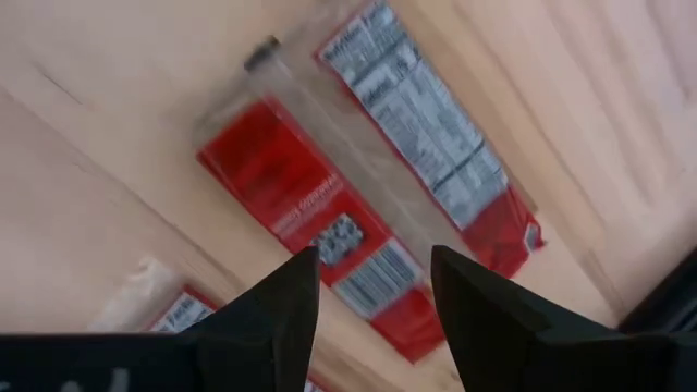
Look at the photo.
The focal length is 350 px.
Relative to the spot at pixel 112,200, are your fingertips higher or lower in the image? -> The fingertips are lower in the image.
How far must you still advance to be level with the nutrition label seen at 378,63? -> Still 0.064 m.
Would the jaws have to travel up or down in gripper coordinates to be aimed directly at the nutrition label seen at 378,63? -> Shift up.
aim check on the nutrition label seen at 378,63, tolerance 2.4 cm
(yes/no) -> No
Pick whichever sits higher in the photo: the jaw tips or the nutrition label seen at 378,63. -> In the photo, the nutrition label seen at 378,63 appears higher than the jaw tips.
